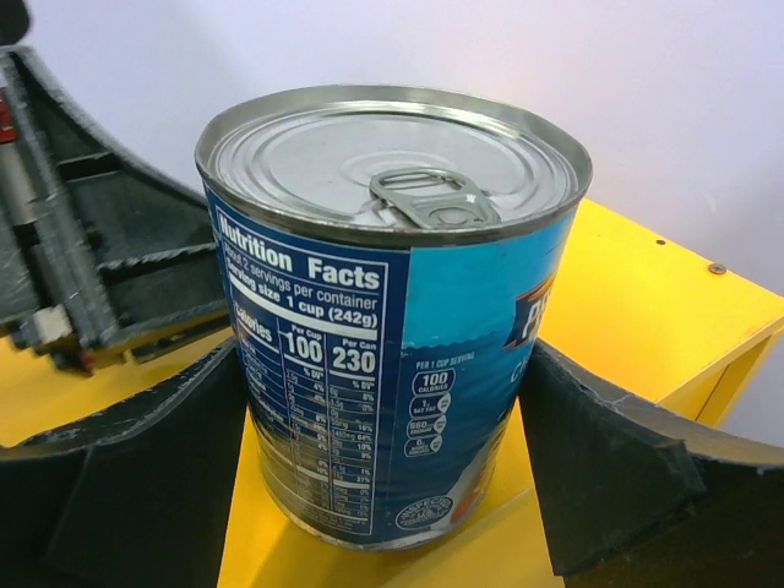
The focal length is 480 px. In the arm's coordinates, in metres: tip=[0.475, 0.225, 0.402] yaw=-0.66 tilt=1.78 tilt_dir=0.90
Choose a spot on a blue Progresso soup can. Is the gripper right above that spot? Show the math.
Blue Progresso soup can: at (322, 186)
Where the gripper would land: (385, 349)
Error right in the picture ≈ -0.008 m
Error up in the picture ≈ -0.020 m, after correcting for the viewing angle (in raw pixels, the point is above the landing spot)
Picture right, in the arm's axes = (cos(yaw), sin(yaw)) = (cos(-0.66), sin(-0.66)) = (0.790, -0.613)
Picture up, in the arm's axes = (-sin(yaw), cos(yaw)) = (0.613, 0.790)
Move = error right × picture right + error up × picture up = -0.008 × (0.790, -0.613) + (-0.020) × (0.613, 0.790) = (-0.019, -0.011) m
Goal = tip + move = (0.475, 0.225) + (-0.019, -0.011) = (0.456, 0.214) m
Distance to move = √((-0.019)² + (-0.011)²) = 0.022 m
Lined up (within 0.02 m)? 0.022 ≥ 0.02, so no
